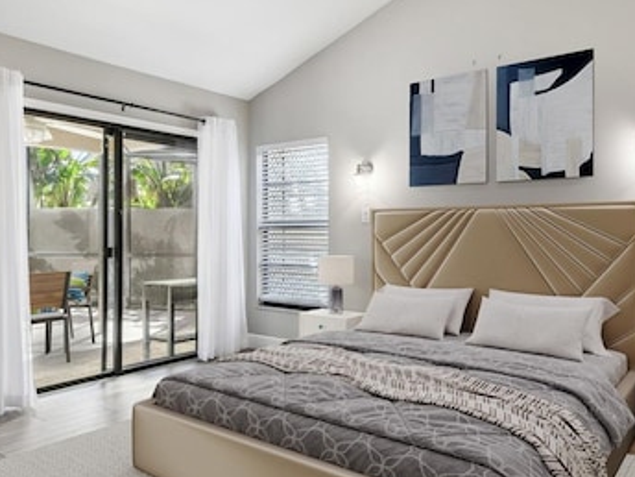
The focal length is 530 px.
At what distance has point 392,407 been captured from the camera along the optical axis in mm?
2127

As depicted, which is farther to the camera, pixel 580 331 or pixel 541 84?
pixel 541 84

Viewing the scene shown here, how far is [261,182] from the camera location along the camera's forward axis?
5618 millimetres

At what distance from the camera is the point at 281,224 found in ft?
17.9

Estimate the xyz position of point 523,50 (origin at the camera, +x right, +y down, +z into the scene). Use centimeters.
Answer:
(153, -138, 378)

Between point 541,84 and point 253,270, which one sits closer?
point 541,84

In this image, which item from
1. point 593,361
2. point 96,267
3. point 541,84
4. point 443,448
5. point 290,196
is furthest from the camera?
point 290,196

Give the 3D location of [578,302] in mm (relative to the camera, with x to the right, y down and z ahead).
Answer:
(1635, 397, 3164)

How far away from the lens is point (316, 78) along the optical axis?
16.7 feet

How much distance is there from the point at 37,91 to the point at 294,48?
213 cm

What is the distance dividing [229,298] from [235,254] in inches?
17.1

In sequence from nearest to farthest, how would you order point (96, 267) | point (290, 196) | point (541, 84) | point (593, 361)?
1. point (593, 361)
2. point (541, 84)
3. point (96, 267)
4. point (290, 196)

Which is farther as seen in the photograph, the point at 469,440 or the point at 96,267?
the point at 96,267

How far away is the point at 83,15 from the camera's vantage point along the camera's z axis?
3944 mm

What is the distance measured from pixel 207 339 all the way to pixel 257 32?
2796 mm

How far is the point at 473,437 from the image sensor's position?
1.79 m

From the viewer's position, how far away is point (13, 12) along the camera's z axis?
147 inches

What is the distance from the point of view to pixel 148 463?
2.73 meters

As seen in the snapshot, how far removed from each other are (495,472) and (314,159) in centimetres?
390

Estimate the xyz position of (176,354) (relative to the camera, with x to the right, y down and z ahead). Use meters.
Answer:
(-1.34, 1.11, 5.23)

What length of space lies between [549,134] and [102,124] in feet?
11.7

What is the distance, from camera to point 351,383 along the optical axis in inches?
96.4

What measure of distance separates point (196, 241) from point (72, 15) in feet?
7.02
